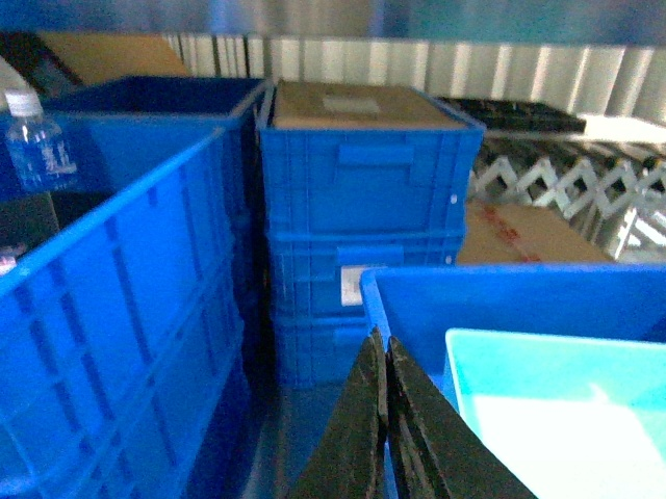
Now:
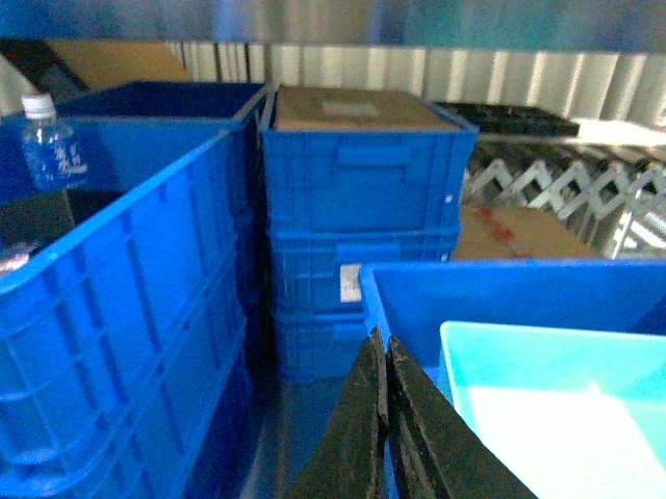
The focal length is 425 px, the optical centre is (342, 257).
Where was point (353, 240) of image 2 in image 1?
[354, 242]
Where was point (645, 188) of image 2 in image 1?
[653, 187]
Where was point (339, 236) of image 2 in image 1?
[340, 238]
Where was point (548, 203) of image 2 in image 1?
[554, 201]
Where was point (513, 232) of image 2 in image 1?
[519, 232]
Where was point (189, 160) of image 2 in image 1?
[182, 161]
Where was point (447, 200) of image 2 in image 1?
[453, 200]
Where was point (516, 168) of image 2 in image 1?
[521, 166]
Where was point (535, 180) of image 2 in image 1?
[540, 178]
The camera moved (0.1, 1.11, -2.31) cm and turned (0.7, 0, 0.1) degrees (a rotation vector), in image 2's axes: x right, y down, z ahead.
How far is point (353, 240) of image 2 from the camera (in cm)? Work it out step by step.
In image 1: (354, 242)
Lens distortion: small
With the camera's turn undone = (354, 242) rotated by (-0.7, 0, -0.1) degrees = (354, 247)
Parallax in y = 247 − 240 = 7 px, too small to triangulate
Depth ≈ 66.4 cm
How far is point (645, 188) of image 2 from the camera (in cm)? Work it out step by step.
In image 1: (653, 187)
Lens distortion: small
With the camera's turn undone = (653, 187) rotated by (-0.7, 0, -0.1) degrees = (652, 192)
Parallax in x = 652 − 645 = 7 px, too small to triangulate
Depth ≈ 117.9 cm
